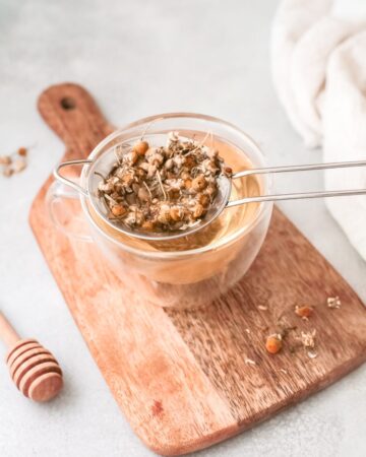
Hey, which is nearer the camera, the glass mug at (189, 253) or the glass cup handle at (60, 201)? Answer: glass mug
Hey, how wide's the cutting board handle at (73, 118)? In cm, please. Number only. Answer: 3.4
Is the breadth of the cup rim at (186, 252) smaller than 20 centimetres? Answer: yes
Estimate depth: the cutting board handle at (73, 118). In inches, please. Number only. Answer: 27.1
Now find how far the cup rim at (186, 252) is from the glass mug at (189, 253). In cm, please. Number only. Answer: 0.2
